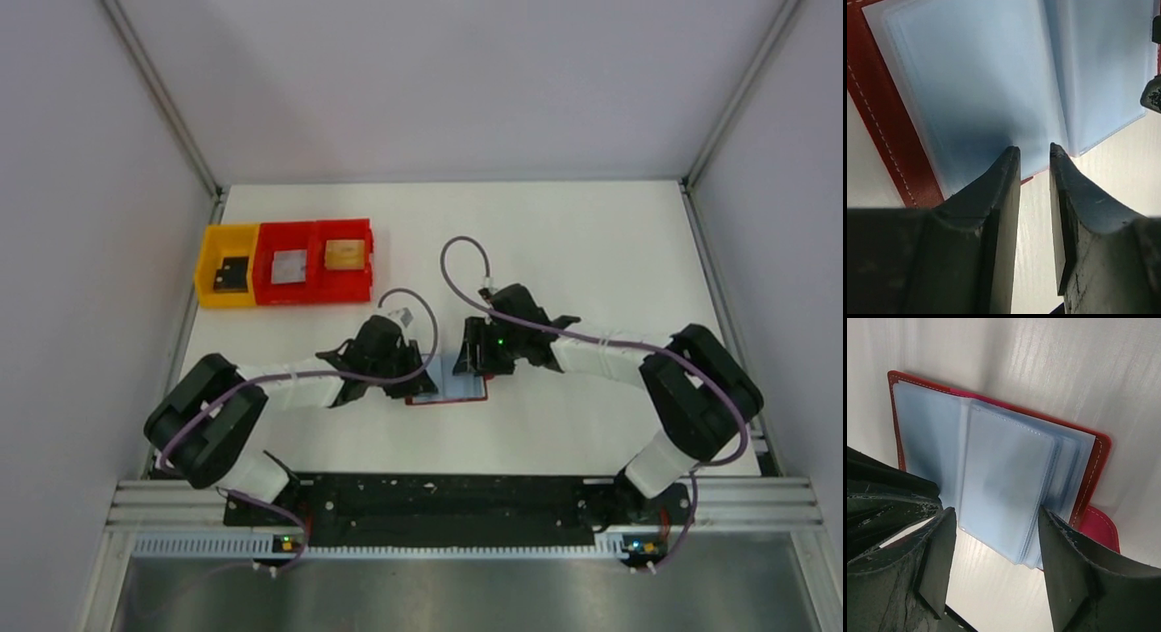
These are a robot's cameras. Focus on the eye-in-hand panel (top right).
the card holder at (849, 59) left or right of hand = left
